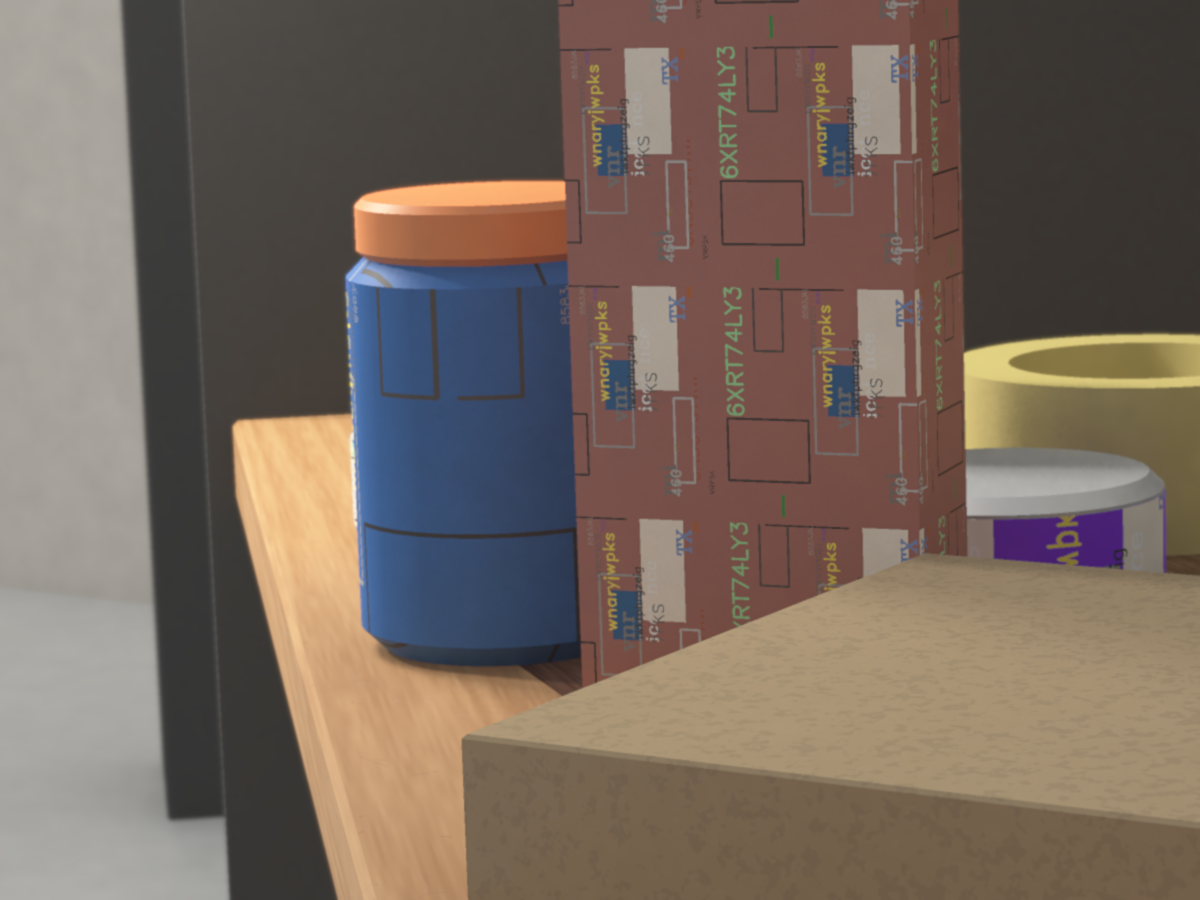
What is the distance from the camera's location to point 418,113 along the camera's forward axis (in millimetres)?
1317

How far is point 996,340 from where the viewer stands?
1362 millimetres

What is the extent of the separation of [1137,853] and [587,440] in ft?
0.900

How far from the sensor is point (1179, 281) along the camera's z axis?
136.8 centimetres

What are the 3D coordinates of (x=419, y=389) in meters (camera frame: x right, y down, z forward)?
(-0.045, -0.015, 0.894)

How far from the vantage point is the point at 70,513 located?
517.2cm

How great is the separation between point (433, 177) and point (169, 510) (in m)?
2.604

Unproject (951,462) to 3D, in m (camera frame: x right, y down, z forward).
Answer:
(0.080, 0.003, 0.822)

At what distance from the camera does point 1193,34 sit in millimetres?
1354

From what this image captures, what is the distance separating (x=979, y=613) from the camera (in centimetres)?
73.2

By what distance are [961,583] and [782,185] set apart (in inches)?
3.99

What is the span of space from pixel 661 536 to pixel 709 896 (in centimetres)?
21.1

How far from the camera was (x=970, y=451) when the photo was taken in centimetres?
99.3

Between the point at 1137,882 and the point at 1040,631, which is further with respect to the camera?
the point at 1040,631

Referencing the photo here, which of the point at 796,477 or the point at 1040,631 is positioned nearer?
the point at 1040,631

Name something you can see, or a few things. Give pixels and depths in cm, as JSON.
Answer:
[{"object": "jar", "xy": [465, 423], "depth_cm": 89.1}]

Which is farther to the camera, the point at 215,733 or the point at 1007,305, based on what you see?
the point at 215,733

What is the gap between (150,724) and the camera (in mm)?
4396
